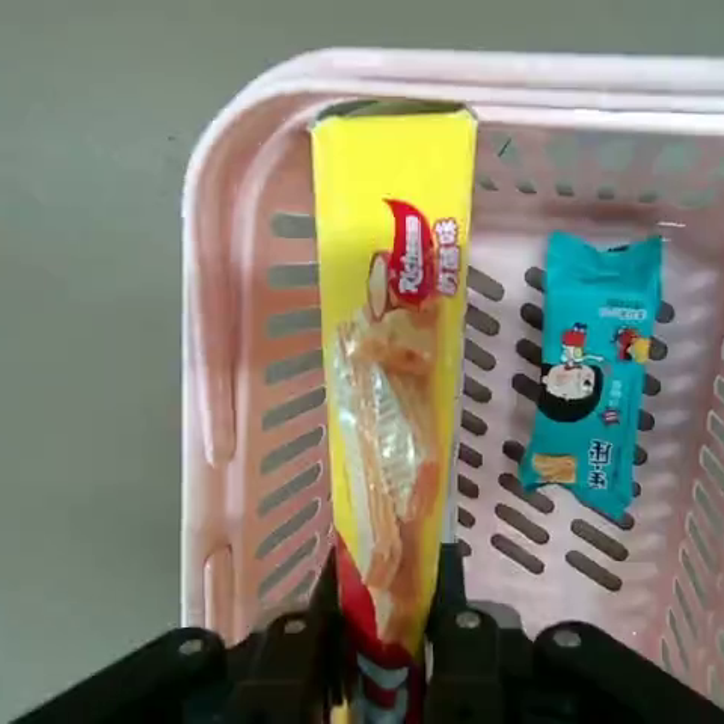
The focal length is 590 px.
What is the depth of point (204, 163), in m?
0.16
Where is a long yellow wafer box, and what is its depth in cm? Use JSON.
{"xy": [391, 172], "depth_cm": 11.3}
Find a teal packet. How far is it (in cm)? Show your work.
Position in the image: (602, 293)
Edge pixels: (576, 495), (606, 251)
Size in the image = √((606 − 576)² + (495 − 251)²) = 246 px
Real size ≈ 11.2 cm
Depth = focal length × real size ÷ size in the image = 590 × 11.2 ÷ 246 = 26.9 cm
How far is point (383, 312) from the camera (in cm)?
11.2
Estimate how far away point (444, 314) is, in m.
0.11
